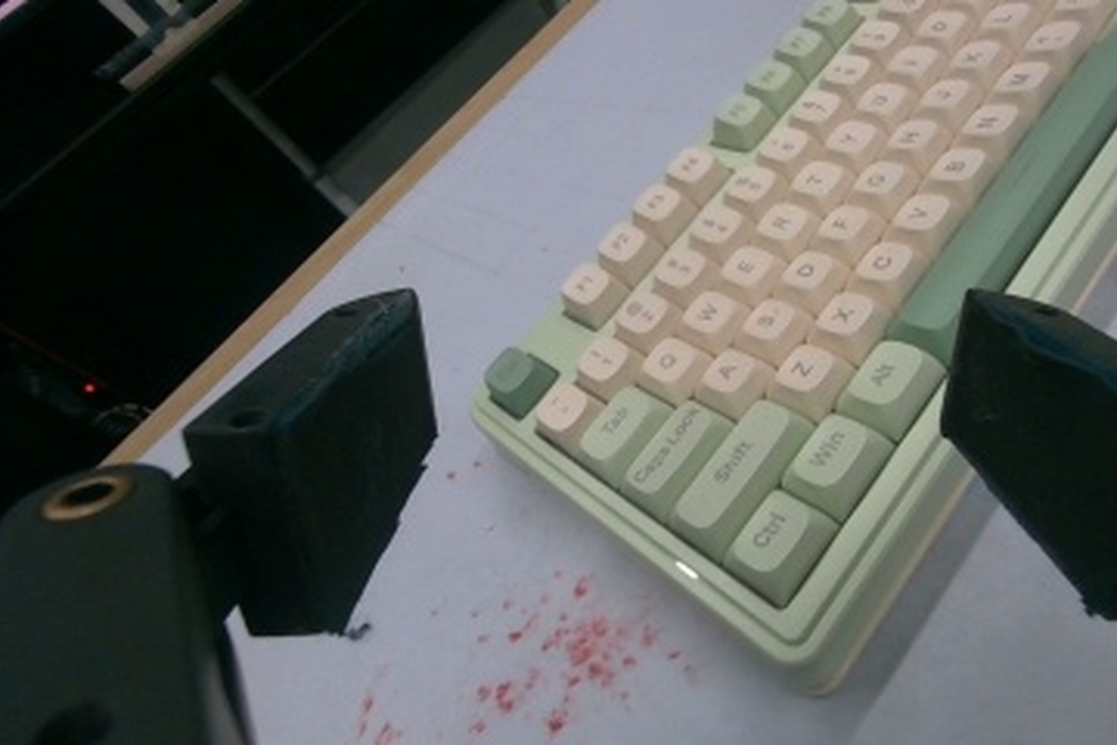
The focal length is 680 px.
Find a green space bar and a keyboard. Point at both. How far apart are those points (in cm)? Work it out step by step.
Green space bar: pixel (994, 240), depth ≈ 17.0 cm
Keyboard: pixel (932, 156), depth ≈ 19.9 cm
Difference across the image ≈ 3.1 cm
Depth difference = 19.9 - 17.0 = 2.9 cm
Distance = √(difference across the image² + depth difference²) = √(3.1² + 2.9²) = 4.2 cm
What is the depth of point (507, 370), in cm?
21.3
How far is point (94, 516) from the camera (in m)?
0.062
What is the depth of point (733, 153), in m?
0.242
